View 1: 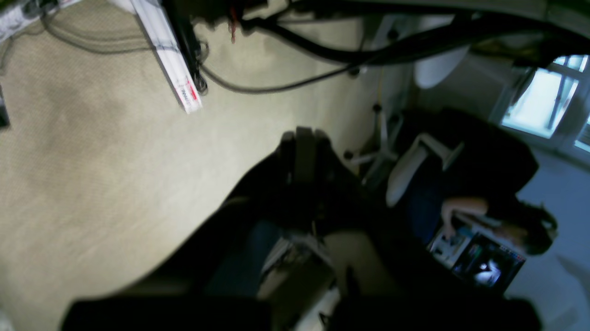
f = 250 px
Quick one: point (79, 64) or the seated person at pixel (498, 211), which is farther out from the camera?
The seated person at pixel (498, 211)
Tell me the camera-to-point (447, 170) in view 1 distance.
1.42 meters
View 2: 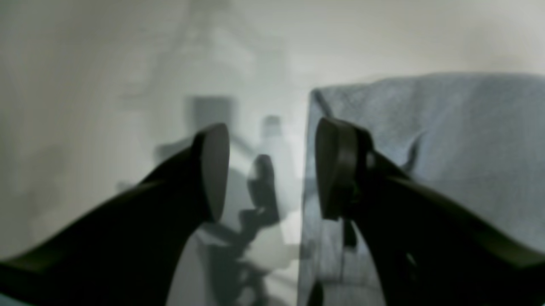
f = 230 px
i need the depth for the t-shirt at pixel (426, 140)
0.21 meters
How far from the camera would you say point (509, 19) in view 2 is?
0.22 meters
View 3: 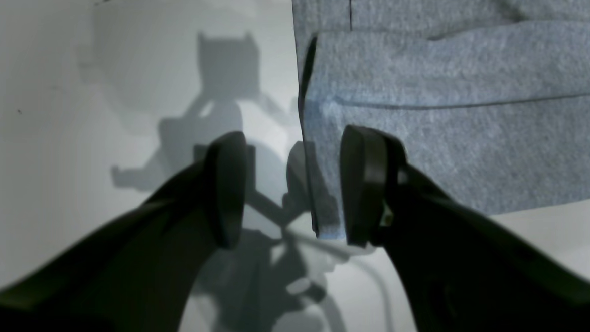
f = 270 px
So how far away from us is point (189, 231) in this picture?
0.08 meters
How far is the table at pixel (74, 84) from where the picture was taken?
0.20 meters
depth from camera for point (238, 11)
0.19 meters
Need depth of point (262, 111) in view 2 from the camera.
0.21 meters
